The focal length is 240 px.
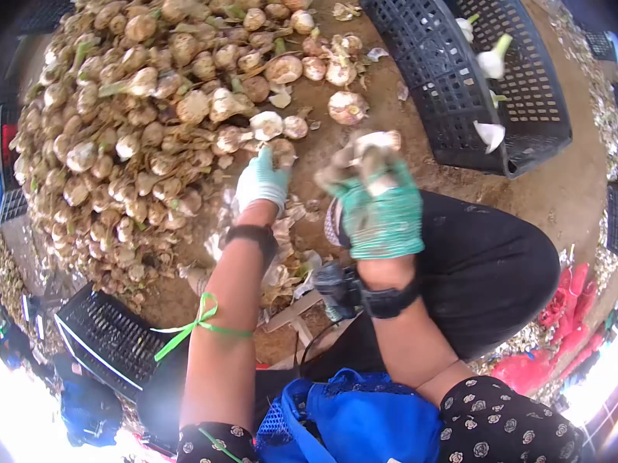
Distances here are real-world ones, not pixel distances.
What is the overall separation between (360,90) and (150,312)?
0.837m

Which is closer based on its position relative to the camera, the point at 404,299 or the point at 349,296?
the point at 404,299

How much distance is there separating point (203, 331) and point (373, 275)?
18.1 cm

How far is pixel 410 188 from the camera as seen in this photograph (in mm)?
199

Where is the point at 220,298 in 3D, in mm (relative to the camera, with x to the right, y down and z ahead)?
(-95, 72, 236)

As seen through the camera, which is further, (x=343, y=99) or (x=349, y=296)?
(x=343, y=99)

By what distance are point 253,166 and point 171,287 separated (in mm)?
456

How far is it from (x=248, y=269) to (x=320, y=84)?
379mm

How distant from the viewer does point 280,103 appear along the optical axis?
0.412 metres

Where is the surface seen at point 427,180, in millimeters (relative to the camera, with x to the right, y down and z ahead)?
(273, -118, 489)

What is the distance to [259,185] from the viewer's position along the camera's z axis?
329 mm

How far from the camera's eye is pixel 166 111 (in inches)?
12.46

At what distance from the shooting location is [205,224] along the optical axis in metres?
0.500

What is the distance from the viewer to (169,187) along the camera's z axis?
36.5cm

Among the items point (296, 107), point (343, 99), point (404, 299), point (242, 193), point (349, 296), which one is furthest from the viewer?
point (296, 107)

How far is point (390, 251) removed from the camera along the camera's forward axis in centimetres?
18.9

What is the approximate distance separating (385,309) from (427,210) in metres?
0.152

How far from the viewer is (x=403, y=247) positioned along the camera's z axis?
0.611 ft

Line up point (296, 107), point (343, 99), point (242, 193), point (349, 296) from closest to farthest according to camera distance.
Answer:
point (349, 296) → point (242, 193) → point (343, 99) → point (296, 107)

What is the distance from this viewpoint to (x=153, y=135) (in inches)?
12.47

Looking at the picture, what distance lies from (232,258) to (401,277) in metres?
0.185

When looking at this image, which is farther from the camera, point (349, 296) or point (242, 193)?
point (242, 193)

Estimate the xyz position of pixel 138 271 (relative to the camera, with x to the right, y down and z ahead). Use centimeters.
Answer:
(-42.1, 10.0, 47.0)
